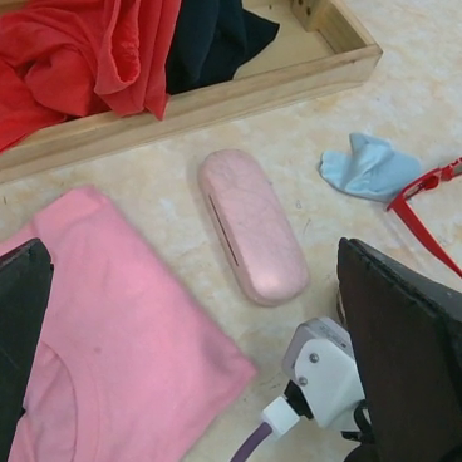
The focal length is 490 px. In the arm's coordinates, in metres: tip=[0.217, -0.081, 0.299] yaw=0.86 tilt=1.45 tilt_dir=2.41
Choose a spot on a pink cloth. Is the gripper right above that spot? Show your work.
Pink cloth: pixel (133, 373)
Going straight down, the gripper lands at: (151, 403)
Gap right in the picture ≈ -0.015 m
Gap up in the picture ≈ 0.021 m
Picture right, in the arm's axes = (cos(yaw), sin(yaw)) = (cos(0.86), sin(0.86)) = (0.652, 0.758)
Picture up, in the arm's axes = (-sin(yaw), cos(yaw)) = (-0.758, 0.652)
Move = gap right × picture right + gap up × picture up = -0.015 × (0.652, 0.758) + 0.021 × (-0.758, 0.652) = (-0.026, 0.002) m
Goal = tip + move = (0.217, -0.081) + (-0.026, 0.002) = (0.191, -0.079) m
Distance to move = √((-0.026)² + 0.002²) = 0.026 m
Lined up (within 0.02 m)? 0.026 ≥ 0.02, so no
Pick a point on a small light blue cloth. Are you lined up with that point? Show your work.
Small light blue cloth: pixel (374, 172)
Going straight down, the gripper lands at: (151, 403)
Gap right in the picture ≈ 0.227 m
Gap up in the picture ≈ 0.238 m
Picture right, in the arm's axes = (cos(yaw), sin(yaw)) = (cos(0.86), sin(0.86)) = (0.652, 0.758)
Picture up, in the arm's axes = (-sin(yaw), cos(yaw)) = (-0.758, 0.652)
Move = gap right × picture right + gap up × picture up = 0.227 × (0.652, 0.758) + 0.238 × (-0.758, 0.652) = (-0.032, 0.327) m
Goal = tip + move = (0.217, -0.081) + (-0.032, 0.327) = (0.185, 0.246) m
Distance to move = √((-0.032)² + 0.327²) = 0.329 m
Lined up (within 0.02 m)? 0.329 ≥ 0.02, so no
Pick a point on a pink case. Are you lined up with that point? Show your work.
Pink case: pixel (256, 237)
Going straight down, the gripper lands at: (151, 403)
Gap right in the picture ≈ 0.085 m
Gap up in the picture ≈ 0.137 m
Picture right, in the arm's axes = (cos(yaw), sin(yaw)) = (cos(0.86), sin(0.86)) = (0.652, 0.758)
Picture up, in the arm's axes = (-sin(yaw), cos(yaw)) = (-0.758, 0.652)
Move = gap right × picture right + gap up × picture up = 0.085 × (0.652, 0.758) + 0.137 × (-0.758, 0.652) = (-0.048, 0.154) m
Goal = tip + move = (0.217, -0.081) + (-0.048, 0.154) = (0.169, 0.073) m
Distance to move = √((-0.048)² + 0.154²) = 0.161 m
Lined up (within 0.02 m)? 0.161 ≥ 0.02, so no
